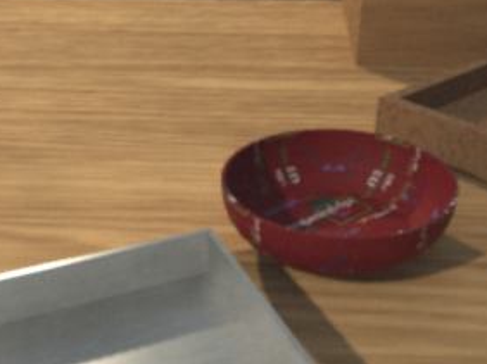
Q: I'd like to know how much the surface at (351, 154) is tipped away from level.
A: 73°
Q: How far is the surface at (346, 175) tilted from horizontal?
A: 50°
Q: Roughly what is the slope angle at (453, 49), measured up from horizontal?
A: 90°
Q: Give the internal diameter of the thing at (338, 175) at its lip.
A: 8.9 cm
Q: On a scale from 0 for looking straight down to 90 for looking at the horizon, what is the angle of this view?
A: 62°
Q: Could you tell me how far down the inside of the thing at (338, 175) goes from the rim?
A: 2.4 cm
